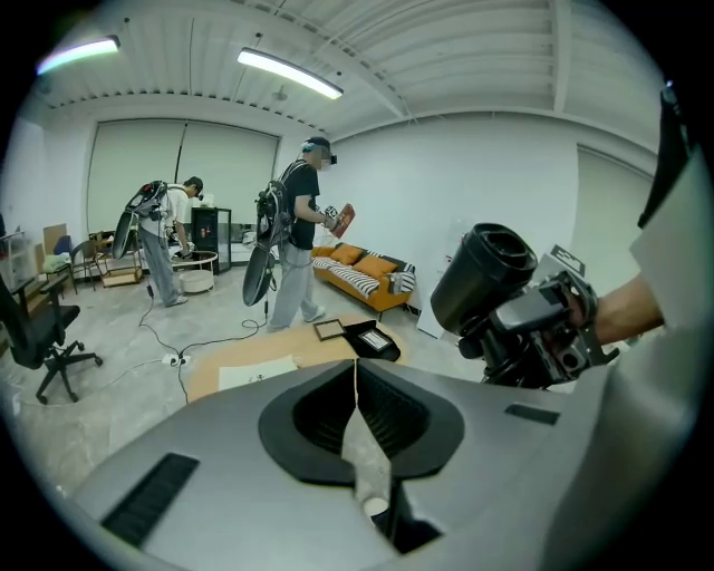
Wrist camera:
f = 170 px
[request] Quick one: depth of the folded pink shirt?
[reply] I don't see any folded pink shirt in this image.
[request] Where in the image can you see the orange sofa?
[reply] x=363, y=278
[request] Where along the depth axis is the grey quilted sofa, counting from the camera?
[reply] I don't see any grey quilted sofa in this image.
